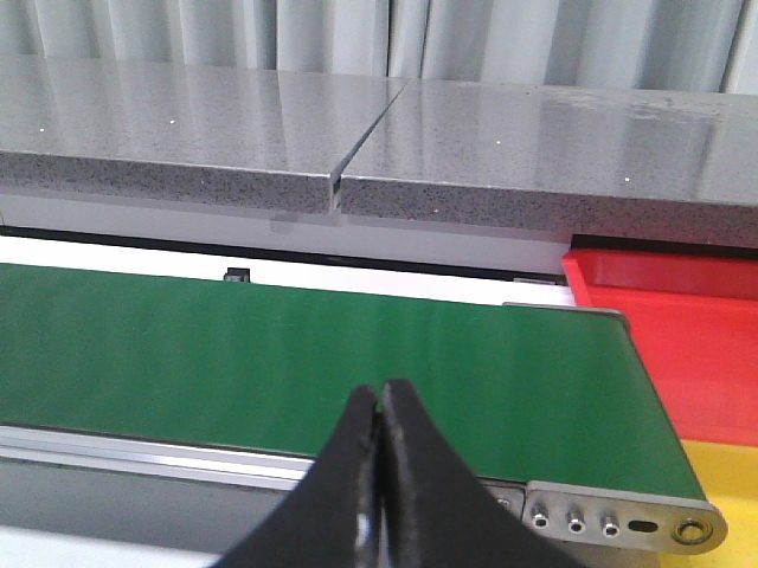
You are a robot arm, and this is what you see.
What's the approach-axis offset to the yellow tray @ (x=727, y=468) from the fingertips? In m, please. 0.163 m forward.
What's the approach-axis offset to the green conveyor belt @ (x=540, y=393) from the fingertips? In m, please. 0.160 m forward.
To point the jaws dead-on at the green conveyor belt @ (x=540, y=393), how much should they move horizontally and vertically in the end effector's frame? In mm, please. The gripper should go 83 mm right and 94 mm down.
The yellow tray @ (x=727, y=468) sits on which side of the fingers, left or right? Hmm, right.
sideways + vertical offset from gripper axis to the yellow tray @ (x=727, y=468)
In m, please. To center the yellow tray @ (x=727, y=468) on the tool axis, the gripper moves 0.192 m right and 0.144 m down.
